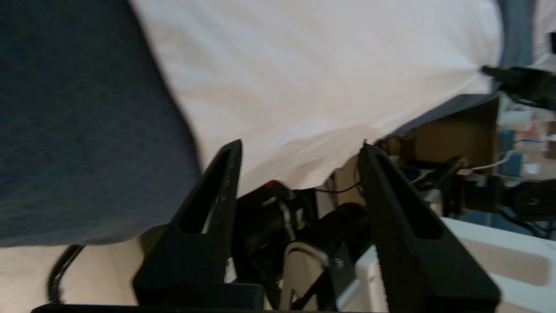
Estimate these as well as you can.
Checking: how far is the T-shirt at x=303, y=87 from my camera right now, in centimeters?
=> It's 20.2 cm away.
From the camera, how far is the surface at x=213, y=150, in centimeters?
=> It's roughly 16.1 cm from the lens.
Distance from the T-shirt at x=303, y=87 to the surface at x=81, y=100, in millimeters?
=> Estimated: 134 mm.
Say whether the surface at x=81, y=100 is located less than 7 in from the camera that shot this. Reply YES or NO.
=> YES.
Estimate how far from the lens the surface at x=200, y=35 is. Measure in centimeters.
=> Around 13.7 cm.
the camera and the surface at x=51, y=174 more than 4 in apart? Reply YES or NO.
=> YES.
